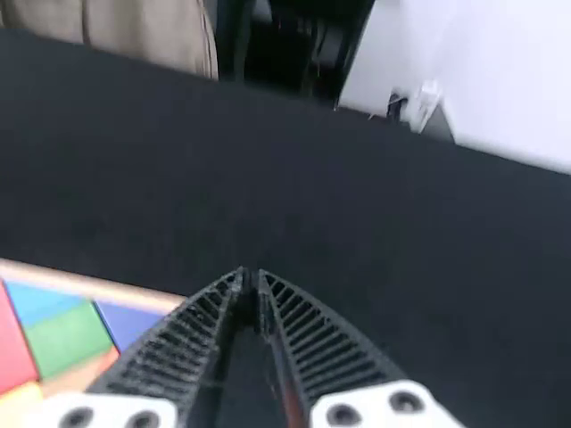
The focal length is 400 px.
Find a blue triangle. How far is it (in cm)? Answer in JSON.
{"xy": [34, 303], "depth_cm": 23.3}
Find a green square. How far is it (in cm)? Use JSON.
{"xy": [72, 336], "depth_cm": 22.6}
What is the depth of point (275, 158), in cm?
35.8
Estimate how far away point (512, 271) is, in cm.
31.7
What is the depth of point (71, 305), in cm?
23.7
